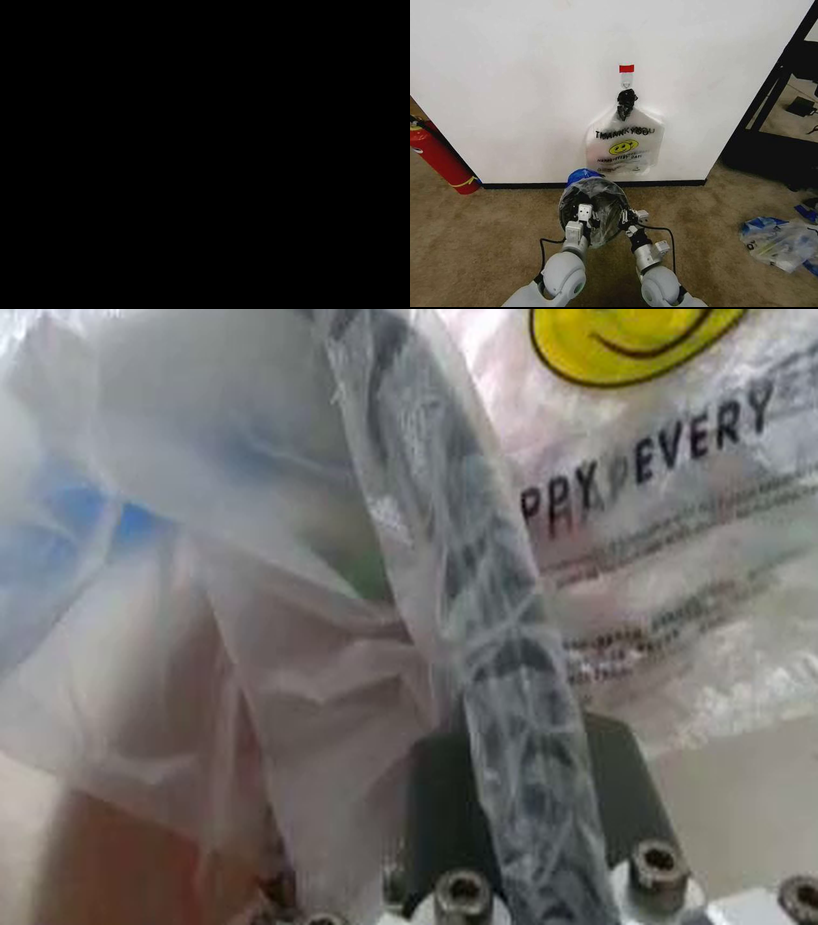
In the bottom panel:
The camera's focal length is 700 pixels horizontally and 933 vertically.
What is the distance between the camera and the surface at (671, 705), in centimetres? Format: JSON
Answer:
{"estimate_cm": 33.3}
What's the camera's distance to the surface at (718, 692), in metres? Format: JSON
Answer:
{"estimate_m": 0.325}
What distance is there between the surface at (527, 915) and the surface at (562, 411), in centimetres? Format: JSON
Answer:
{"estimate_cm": 25.8}
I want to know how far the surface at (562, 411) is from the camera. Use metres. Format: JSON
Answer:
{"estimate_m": 0.321}
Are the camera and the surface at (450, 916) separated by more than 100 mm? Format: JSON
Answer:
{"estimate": false}
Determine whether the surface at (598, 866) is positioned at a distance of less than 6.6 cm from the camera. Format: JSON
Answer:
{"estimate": false}
